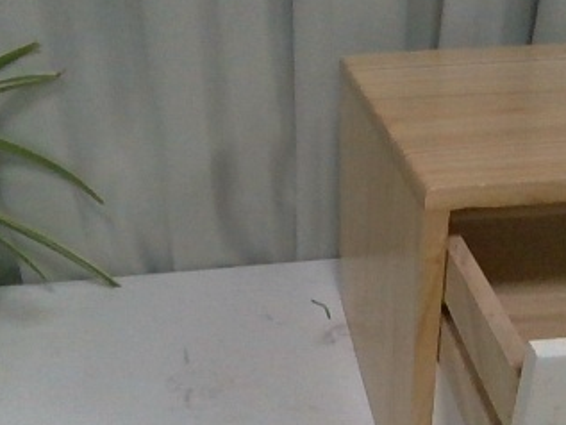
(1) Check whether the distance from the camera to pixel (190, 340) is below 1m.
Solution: yes
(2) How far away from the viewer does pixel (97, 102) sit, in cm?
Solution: 59.5cm
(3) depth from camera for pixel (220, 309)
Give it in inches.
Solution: 24.1in
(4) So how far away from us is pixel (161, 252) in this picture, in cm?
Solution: 66.3cm
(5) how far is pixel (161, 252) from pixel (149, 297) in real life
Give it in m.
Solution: 0.049m
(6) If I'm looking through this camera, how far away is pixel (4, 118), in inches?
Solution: 23.2in
